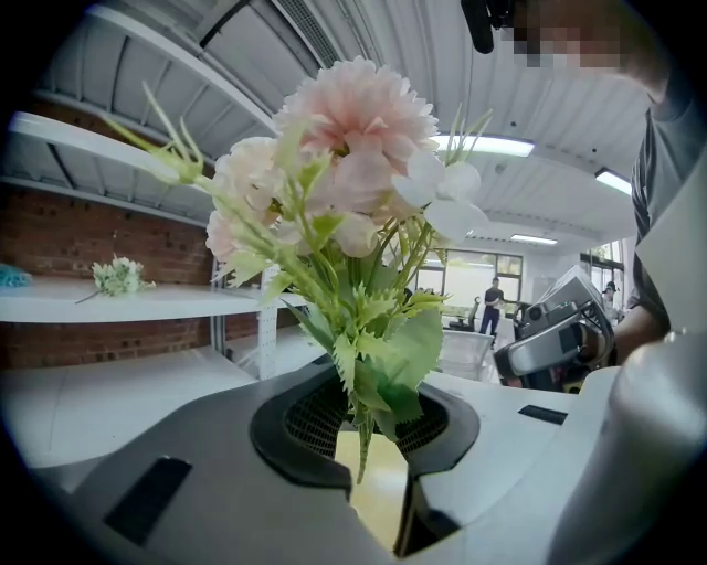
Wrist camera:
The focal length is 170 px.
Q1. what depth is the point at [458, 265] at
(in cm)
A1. 471.4 cm

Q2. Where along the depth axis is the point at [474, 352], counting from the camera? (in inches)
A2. 45.1 in

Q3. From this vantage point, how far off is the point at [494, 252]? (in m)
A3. 4.166 m

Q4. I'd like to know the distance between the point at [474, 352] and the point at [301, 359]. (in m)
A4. 1.341 m

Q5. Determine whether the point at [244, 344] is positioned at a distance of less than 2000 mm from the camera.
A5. yes

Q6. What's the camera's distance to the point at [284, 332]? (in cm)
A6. 145.4 cm

